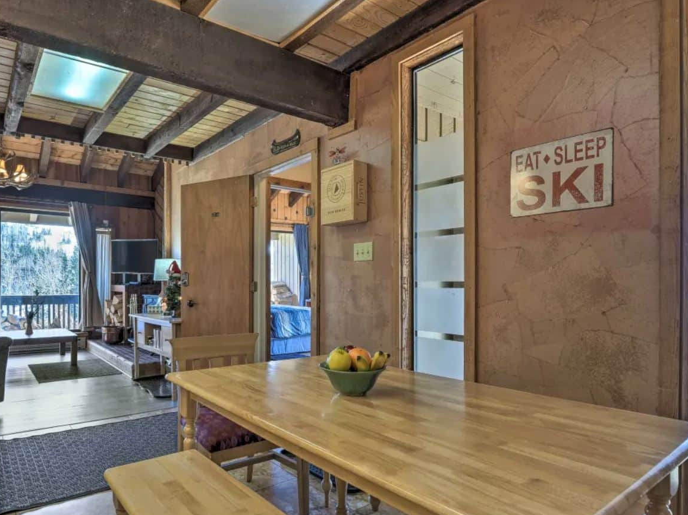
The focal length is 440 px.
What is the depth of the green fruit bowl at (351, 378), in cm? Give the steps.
Endpoints: (319, 364), (382, 372)
Physical span ~ 21.4 cm
Span in pixels = sqrt((382 - 319)**2 + (372 - 364)**2) = 64 px
Distance = focal length * physical span / span in pixels = 440 * 21.4 / 64 = 147.1 cm
